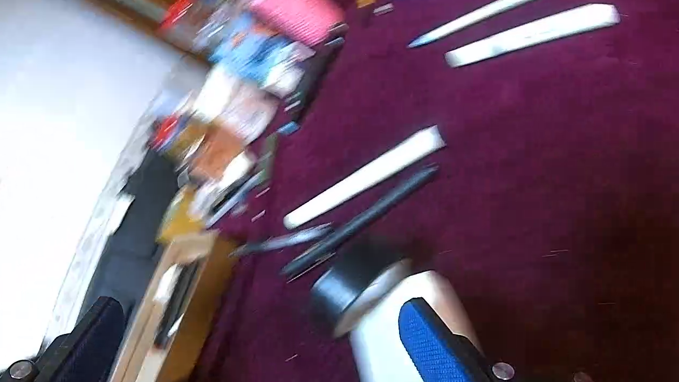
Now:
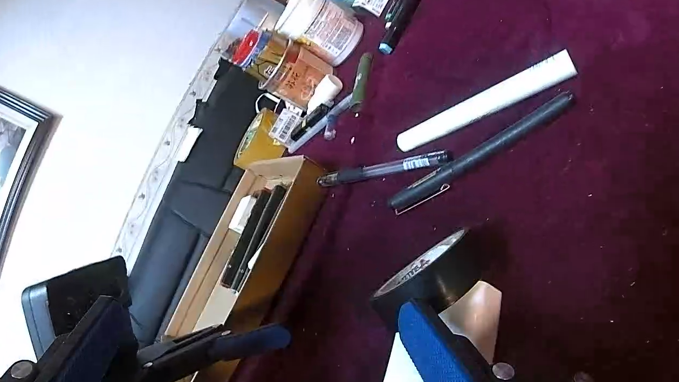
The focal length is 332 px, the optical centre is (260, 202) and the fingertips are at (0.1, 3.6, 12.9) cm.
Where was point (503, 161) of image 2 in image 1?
[378, 228]
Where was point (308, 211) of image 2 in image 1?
[223, 280]
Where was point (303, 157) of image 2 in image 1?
[217, 231]
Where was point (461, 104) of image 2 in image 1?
[345, 180]
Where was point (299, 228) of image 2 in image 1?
[215, 296]
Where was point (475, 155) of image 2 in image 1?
[352, 226]
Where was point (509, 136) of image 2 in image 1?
[380, 207]
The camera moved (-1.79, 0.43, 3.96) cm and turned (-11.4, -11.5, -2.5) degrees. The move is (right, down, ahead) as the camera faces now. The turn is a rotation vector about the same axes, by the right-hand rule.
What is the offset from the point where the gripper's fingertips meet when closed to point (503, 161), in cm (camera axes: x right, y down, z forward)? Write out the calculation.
Match in image 1: (378, 228)
Lens distortion: too large to triangulate
Estimated depth: about 14.5 cm
Right of the camera: about 13.3 cm
Down from the camera: about -2.2 cm
Offset = (right, down, depth) - fingertips = (13.3, -2.2, 14.5) - (0.1, 3.6, 12.9) = (13.2, -5.8, 1.6) cm
Between the fingers? no
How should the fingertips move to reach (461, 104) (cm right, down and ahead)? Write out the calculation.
Match in image 1: (345, 180)
Lens distortion: too large to triangulate
Estimated depth: about 17.7 cm
Right of the camera: about 12.8 cm
Down from the camera: about -6.2 cm
Offset = (right, down, depth) - fingertips = (12.8, -6.2, 17.7) - (0.1, 3.6, 12.9) = (12.7, -9.8, 4.8) cm
Between the fingers? no
